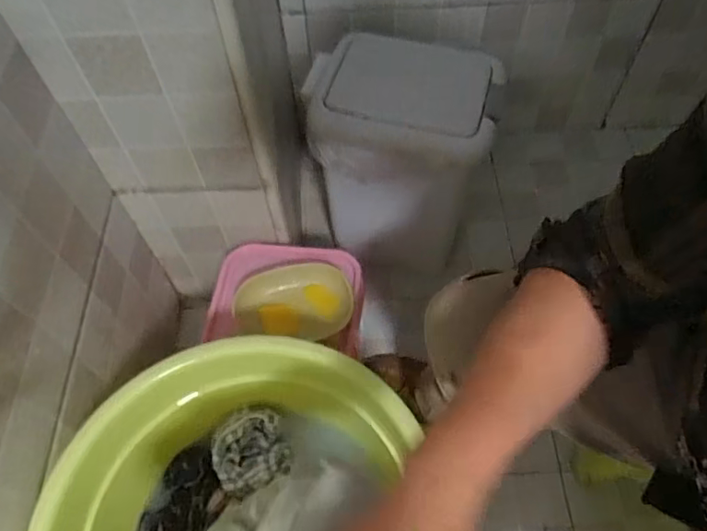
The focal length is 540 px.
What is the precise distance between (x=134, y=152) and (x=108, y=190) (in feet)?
0.248

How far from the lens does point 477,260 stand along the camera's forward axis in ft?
3.525

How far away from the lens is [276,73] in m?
0.902

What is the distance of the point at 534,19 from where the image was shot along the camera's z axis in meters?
0.931

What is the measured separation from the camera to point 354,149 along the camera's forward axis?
0.742m

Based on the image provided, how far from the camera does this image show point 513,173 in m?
1.152

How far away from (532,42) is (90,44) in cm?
76.8

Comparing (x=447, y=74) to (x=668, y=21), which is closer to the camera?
(x=447, y=74)

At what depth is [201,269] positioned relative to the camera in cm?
86.7

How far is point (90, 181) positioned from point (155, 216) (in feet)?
0.364

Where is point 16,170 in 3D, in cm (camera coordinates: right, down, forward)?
(-31.3, -8.8, 51.3)

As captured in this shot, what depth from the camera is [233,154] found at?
0.653m

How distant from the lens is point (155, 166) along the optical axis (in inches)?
26.25

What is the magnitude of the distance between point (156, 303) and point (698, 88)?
3.614 feet

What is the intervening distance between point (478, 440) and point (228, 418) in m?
0.394

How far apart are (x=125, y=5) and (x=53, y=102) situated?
14.8 centimetres

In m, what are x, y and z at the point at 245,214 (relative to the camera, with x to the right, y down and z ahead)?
(-0.149, -0.070, 0.753)

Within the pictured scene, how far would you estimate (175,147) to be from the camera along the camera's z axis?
2.101ft

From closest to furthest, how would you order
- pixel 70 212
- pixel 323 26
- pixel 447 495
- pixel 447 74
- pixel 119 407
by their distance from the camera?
pixel 447 495, pixel 119 407, pixel 70 212, pixel 447 74, pixel 323 26

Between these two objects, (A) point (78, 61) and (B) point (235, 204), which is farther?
(B) point (235, 204)

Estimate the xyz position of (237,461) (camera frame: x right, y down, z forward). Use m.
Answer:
(-0.132, 0.225, 0.622)

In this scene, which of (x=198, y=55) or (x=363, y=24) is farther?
(x=363, y=24)

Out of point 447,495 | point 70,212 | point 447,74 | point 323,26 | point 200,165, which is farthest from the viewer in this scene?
point 323,26
